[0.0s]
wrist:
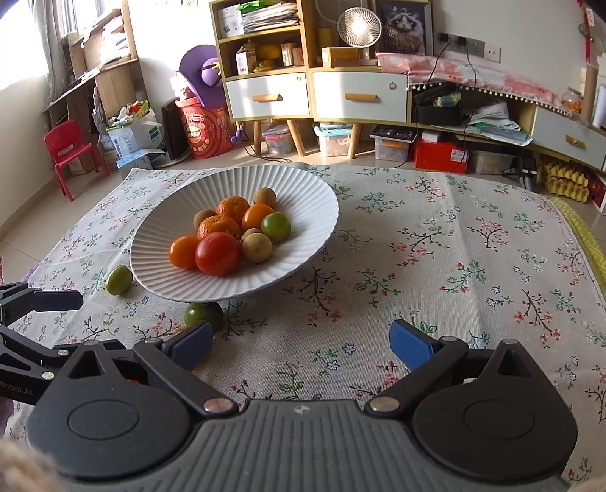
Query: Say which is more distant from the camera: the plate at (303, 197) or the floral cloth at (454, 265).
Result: the plate
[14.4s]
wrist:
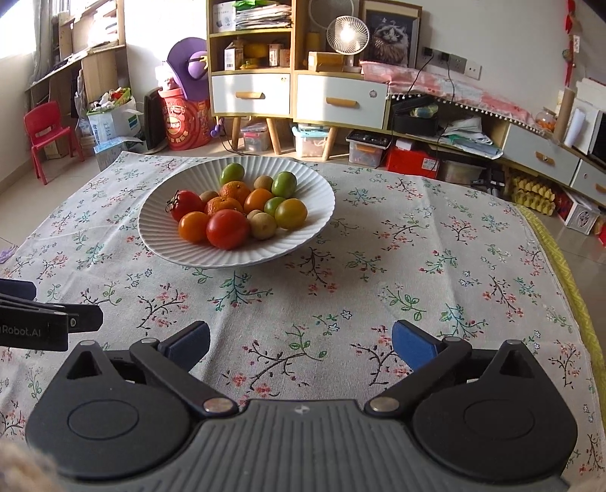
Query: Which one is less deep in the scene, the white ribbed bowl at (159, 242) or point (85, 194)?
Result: the white ribbed bowl at (159, 242)
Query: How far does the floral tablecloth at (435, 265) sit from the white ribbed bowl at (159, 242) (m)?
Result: 0.270 m
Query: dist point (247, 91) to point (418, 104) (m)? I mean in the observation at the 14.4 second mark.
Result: 0.693 m
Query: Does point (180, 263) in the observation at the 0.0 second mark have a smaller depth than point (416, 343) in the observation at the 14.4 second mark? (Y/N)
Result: N
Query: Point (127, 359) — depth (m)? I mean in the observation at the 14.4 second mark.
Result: 0.075 m
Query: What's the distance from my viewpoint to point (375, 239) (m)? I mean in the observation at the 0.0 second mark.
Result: 0.271 m
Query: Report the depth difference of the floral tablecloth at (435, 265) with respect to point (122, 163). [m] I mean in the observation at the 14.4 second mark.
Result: -0.195 m
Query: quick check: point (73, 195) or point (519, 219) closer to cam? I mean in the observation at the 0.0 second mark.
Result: point (519, 219)
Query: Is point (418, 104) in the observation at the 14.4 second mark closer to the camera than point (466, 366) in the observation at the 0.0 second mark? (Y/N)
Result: N
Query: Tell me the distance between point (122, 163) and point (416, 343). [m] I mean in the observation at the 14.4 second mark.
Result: 0.583 m
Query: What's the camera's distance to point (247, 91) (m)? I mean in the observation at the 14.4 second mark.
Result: 1.025 m
